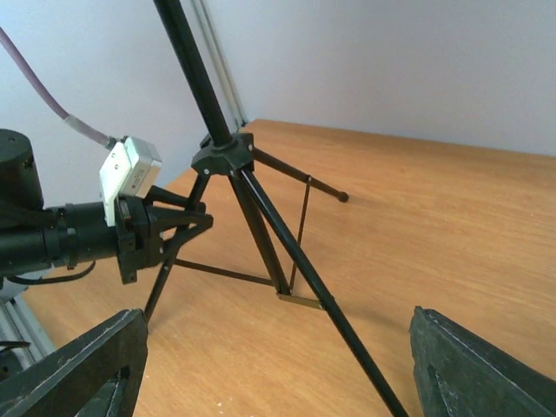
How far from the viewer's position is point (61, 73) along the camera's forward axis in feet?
2.205

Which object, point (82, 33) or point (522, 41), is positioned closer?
point (522, 41)

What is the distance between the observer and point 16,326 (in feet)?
1.926

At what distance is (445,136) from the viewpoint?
65.8 cm

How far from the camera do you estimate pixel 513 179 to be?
53.9cm

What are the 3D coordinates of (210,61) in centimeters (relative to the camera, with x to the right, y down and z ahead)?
(-17.4, -38.9, 91.3)

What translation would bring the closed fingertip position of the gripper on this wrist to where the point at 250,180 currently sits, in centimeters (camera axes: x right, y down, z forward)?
(-2.3, -5.7, 21.7)

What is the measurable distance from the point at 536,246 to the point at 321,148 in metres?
0.442

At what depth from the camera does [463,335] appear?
73mm

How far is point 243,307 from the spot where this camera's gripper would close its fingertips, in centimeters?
41.5

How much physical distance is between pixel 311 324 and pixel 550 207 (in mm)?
378

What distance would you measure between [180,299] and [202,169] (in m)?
0.287

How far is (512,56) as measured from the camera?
20.00 inches

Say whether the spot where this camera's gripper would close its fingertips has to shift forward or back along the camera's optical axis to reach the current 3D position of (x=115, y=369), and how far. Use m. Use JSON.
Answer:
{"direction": "back", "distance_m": 0.018}

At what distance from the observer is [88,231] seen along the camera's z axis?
305mm

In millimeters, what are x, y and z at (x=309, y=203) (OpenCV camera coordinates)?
(63, -4, 630)

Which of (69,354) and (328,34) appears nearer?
(69,354)

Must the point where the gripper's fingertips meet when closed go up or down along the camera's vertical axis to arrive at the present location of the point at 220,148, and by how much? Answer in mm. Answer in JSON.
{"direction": "up", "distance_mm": 87}

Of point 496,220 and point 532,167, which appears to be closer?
point 496,220

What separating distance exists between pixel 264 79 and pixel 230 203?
37.1cm

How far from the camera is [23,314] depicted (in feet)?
1.988

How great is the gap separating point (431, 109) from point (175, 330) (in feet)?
1.930

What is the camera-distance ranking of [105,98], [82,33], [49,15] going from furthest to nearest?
1. [105,98]
2. [82,33]
3. [49,15]

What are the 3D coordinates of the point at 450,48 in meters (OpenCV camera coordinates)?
(0.286, -0.259, 0.554)

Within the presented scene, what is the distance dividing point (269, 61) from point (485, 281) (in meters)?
0.658

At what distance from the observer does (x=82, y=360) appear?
0.213ft

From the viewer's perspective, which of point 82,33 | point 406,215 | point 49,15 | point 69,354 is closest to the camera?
point 69,354
